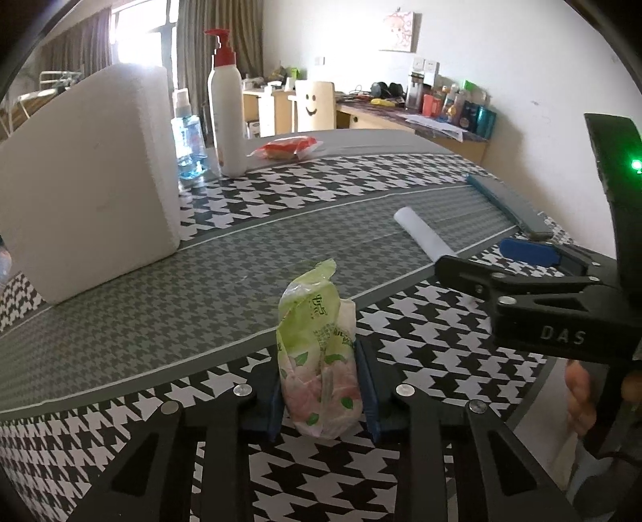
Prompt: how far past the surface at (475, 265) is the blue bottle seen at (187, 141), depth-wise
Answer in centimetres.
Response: 13.3 cm

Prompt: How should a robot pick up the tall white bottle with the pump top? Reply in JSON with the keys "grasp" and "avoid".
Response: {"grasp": "close the jaws around the body of the bottle and keep it upright", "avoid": "pressing the red pump head"}

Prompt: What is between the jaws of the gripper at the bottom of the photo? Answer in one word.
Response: Packet

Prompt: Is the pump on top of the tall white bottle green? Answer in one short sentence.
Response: No, the pump is red.

